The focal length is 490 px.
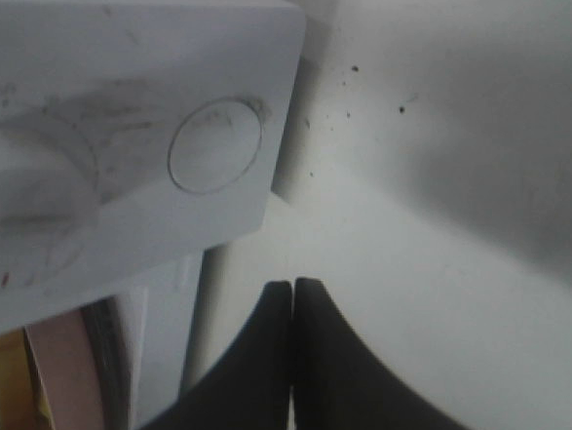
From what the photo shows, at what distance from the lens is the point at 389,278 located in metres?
0.18

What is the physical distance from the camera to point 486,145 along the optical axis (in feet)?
0.45

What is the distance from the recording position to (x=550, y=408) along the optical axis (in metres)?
0.14

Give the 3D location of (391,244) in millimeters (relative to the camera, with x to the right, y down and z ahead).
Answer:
(37, 10, 171)

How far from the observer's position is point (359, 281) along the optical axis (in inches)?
7.43

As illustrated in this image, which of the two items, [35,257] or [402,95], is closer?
[35,257]

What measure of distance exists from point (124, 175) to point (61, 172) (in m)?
0.03

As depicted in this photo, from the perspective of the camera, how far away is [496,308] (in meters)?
0.15

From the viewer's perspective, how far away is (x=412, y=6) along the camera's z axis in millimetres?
142

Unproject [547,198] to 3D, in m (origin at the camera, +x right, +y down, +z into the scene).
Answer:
(0.068, -0.004, 0.127)

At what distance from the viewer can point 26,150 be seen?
0.11 metres

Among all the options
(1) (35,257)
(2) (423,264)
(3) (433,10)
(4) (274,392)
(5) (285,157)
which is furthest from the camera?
(5) (285,157)

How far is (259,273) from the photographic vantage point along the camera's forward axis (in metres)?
0.24

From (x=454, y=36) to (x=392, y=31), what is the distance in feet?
0.07

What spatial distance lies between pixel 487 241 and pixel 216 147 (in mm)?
87

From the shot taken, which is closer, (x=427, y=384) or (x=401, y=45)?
(x=401, y=45)

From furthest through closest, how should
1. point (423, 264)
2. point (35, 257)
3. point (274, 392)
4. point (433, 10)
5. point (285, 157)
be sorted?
point (285, 157), point (423, 264), point (433, 10), point (35, 257), point (274, 392)

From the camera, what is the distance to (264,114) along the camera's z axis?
0.16 metres

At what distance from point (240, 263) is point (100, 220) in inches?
4.50

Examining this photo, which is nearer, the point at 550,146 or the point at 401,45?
the point at 550,146

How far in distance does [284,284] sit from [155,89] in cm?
6.3

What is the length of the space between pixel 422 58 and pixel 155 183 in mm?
89

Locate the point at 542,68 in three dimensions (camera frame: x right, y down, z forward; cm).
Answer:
(6.3, -3.6, 11.9)
